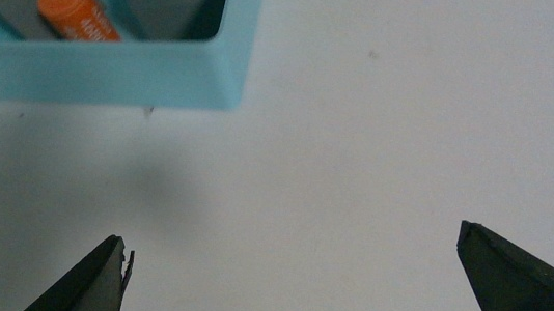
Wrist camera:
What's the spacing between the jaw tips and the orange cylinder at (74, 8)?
13.2 in.
